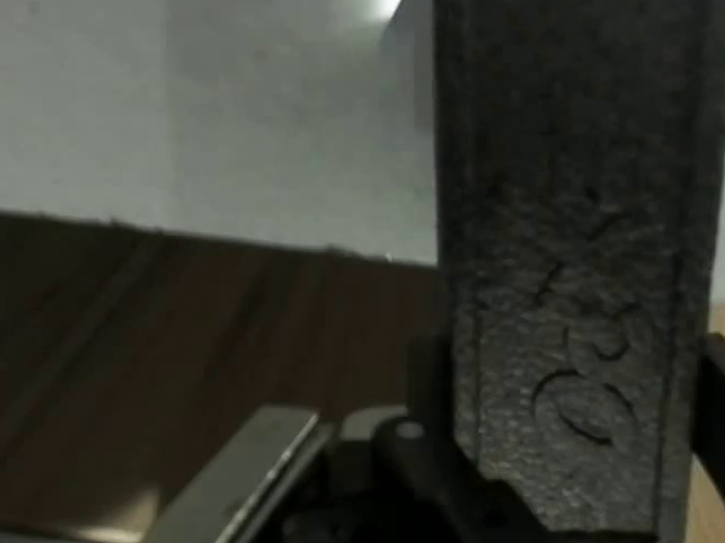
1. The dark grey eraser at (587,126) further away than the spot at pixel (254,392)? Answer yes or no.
no
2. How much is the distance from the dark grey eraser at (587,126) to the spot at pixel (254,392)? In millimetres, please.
roughly 330 mm
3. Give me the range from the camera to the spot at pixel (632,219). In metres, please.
roughly 0.140 m
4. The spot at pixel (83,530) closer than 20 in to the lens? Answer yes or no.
yes
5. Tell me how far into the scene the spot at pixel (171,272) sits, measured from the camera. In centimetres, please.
roughly 54.1 cm
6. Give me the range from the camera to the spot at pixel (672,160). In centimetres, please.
roughly 13.5 cm
